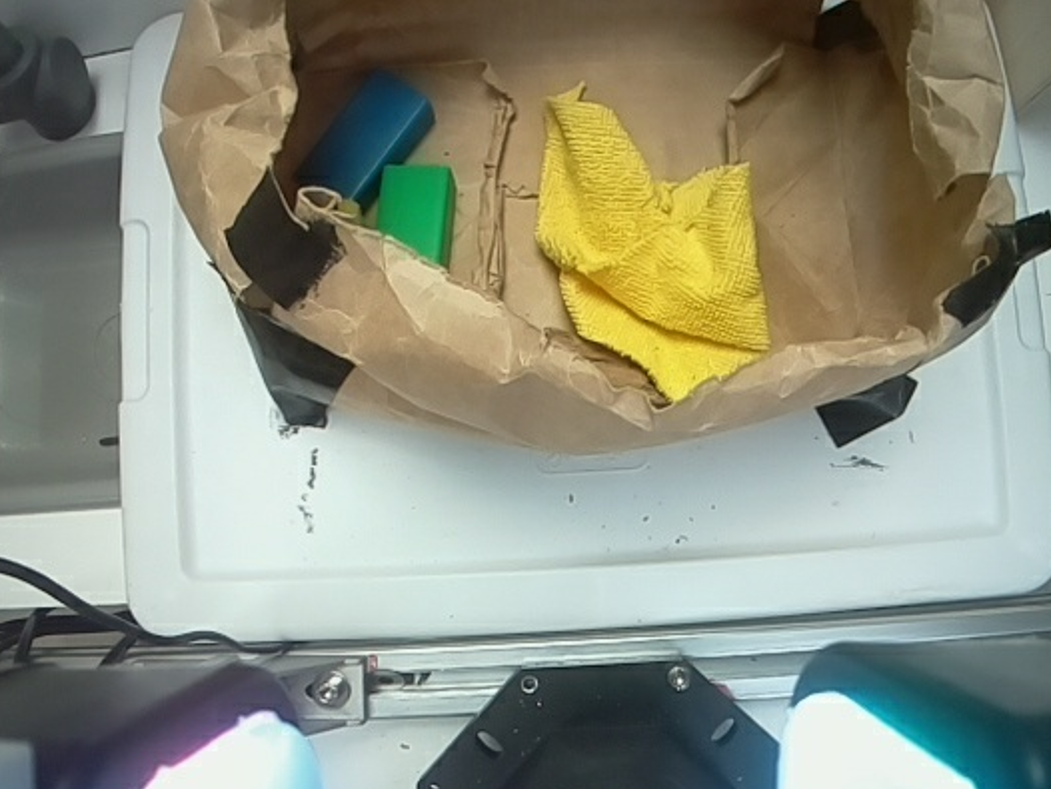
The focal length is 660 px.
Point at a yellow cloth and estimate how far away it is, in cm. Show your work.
Location: (654, 254)
Edge pixels: (544, 255), (754, 229)
Span in pixels = √((754 - 544)² + (255 - 229)²) = 212 px
True span ≈ 8.3 cm
Distance from the camera = focal length × true span / span in pixels = 660 × 8.3 / 212 = 25.8 cm
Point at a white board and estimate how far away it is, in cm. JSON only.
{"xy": [614, 526], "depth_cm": 27.7}
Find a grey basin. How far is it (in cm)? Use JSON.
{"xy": [14, 344], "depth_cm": 33.5}
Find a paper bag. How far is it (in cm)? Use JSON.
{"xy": [516, 394], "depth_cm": 16.5}
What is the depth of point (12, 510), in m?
0.292
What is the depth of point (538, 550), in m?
0.278
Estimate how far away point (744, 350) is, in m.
0.265
